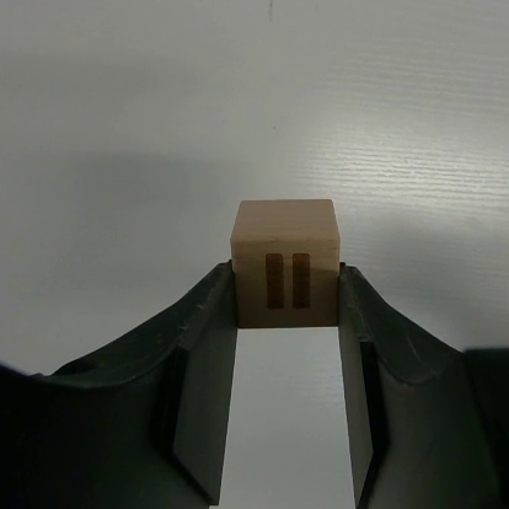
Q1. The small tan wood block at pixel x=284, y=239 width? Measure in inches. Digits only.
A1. 1.2

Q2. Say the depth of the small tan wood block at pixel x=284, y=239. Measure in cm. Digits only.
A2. 13.3

